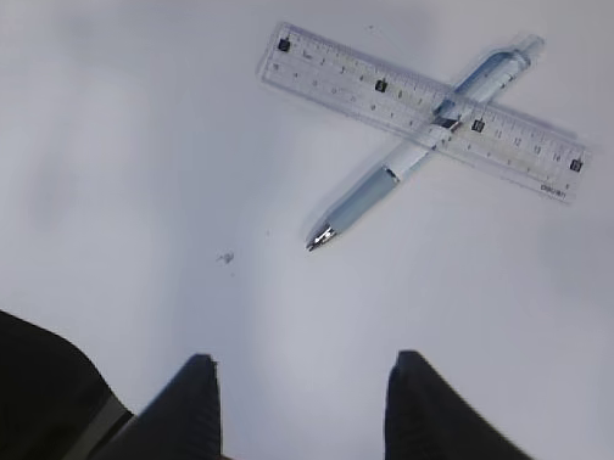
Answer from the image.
Q1. From the image, estimate how long the ruler really is. Answer in cm. Tell me briefly.
A1. Tip to tip, the ruler measures about 16.1 centimetres.

